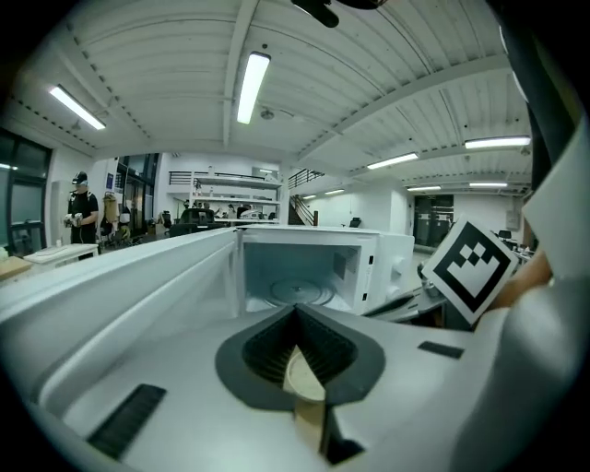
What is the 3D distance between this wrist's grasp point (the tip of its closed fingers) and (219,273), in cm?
15.6

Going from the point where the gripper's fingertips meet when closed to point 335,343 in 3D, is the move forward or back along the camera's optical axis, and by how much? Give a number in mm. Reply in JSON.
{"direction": "back", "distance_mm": 50}

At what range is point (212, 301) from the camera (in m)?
0.174

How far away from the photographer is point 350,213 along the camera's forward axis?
5.075m

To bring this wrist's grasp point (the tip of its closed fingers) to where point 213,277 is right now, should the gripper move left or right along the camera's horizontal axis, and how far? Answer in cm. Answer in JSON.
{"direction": "left", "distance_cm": 11.9}

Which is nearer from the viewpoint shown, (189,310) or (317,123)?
(189,310)

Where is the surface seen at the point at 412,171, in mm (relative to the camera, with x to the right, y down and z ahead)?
(3667, -2005, 3287)

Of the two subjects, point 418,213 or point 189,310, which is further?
point 418,213

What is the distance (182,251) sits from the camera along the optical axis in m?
0.097

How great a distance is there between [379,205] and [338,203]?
156.6 cm

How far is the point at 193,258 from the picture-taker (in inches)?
4.49

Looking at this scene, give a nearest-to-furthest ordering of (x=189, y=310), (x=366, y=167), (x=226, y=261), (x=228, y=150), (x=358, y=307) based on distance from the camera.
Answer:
(x=189, y=310)
(x=226, y=261)
(x=358, y=307)
(x=228, y=150)
(x=366, y=167)

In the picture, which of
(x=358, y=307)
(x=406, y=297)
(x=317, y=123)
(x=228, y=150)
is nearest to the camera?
(x=406, y=297)

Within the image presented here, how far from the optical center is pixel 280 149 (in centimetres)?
333.4

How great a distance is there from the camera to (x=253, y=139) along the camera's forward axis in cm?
278.4

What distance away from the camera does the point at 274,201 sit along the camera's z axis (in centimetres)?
325.5

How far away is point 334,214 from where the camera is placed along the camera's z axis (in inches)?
215.56

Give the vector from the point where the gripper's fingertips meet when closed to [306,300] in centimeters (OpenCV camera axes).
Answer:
(2.9, 13.5, 27.4)

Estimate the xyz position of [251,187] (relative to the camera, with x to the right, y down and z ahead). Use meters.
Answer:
(-1.030, -1.168, 3.187)

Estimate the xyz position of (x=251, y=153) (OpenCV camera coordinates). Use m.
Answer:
(-1.059, -2.053, 3.088)

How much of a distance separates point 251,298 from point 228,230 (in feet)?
0.787

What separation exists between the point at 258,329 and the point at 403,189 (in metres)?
5.896

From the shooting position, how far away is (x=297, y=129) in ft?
8.008

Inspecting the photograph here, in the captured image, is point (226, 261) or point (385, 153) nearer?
point (226, 261)

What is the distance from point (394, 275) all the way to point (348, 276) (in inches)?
4.87

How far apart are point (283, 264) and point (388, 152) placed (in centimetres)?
398.2

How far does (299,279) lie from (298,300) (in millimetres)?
146
